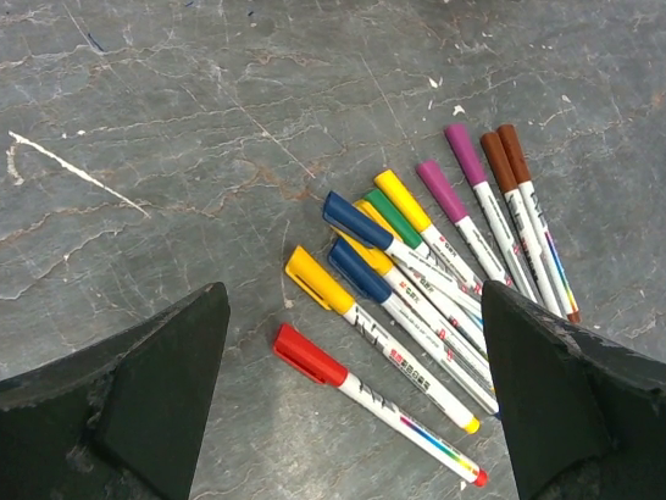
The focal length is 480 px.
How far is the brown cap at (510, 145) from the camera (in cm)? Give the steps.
Physical size ≈ 4.2 cm
Edges: (504, 124), (523, 182)
Size in pixels = √((523 − 504)² + (182 − 124)²) = 61 px
Distance from the camera = focal length × physical size / size in pixels = 480 × 4.2 / 61 = 33.0 cm
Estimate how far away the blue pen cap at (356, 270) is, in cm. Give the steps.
Physical size ≈ 4.0 cm
Edges: (333, 247), (385, 299)
Size in pixels = √((385 − 333)² + (299 − 247)²) = 74 px
Distance from the camera = focal length × physical size / size in pixels = 480 × 4.0 / 74 = 25.9 cm
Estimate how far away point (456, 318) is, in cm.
27.1
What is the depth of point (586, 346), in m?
0.092
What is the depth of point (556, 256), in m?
0.315
